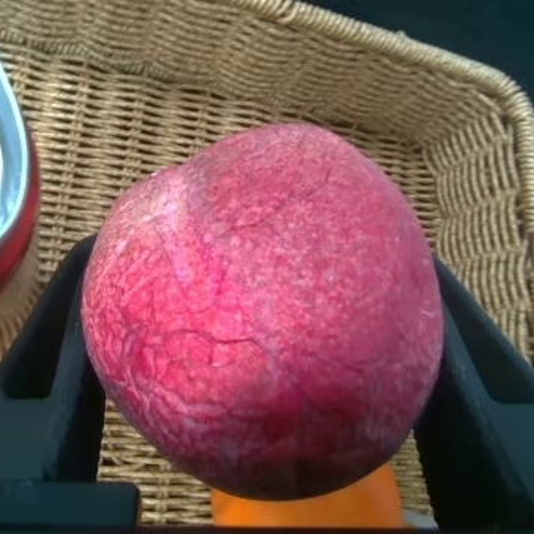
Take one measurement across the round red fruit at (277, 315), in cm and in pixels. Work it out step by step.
True span ≈ 6.2 cm
Endpoints: (111, 399), (427, 241)
Apparent span = √((427 - 111)² + (399 - 241)²) = 353 px
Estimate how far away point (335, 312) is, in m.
0.072
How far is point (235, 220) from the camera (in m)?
0.079
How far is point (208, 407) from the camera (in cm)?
7.2
